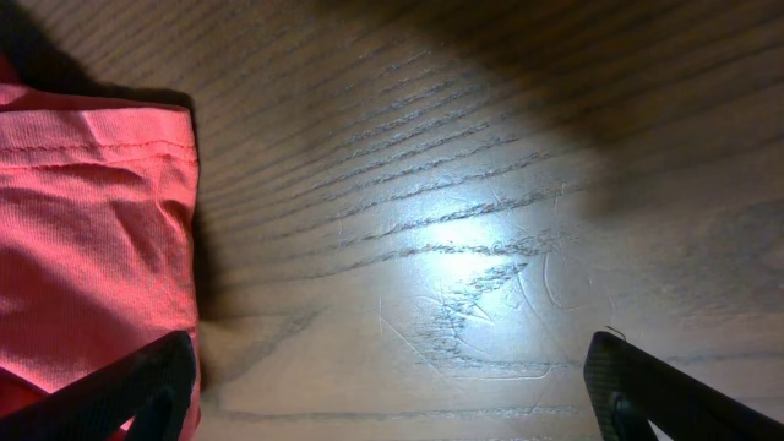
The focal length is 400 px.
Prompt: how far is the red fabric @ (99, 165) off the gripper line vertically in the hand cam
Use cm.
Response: 3.0 up

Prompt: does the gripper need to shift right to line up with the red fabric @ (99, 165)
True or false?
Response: False.

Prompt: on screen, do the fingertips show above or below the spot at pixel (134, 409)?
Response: Above.

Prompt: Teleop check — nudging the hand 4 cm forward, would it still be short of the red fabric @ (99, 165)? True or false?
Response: True.

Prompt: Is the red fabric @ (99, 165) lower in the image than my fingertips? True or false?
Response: False.

